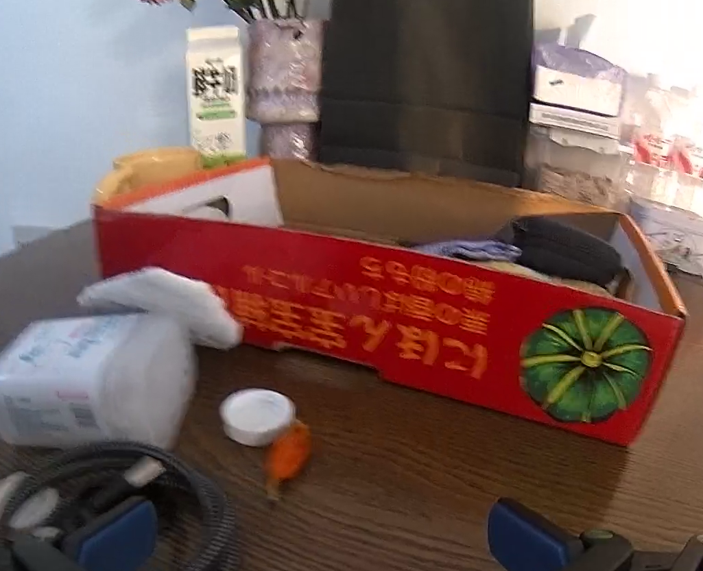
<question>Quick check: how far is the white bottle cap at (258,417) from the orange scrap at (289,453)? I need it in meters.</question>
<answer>About 0.027 meters.</answer>
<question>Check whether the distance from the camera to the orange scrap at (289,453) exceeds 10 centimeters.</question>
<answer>Yep.</answer>
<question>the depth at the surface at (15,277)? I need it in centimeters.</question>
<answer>About 39.4 centimeters.</answer>
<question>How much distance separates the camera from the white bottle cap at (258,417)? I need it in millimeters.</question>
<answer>About 210 millimeters.</answer>
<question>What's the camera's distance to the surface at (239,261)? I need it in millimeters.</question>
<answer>About 257 millimeters.</answer>
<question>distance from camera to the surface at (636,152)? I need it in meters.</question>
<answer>About 0.557 meters.</answer>
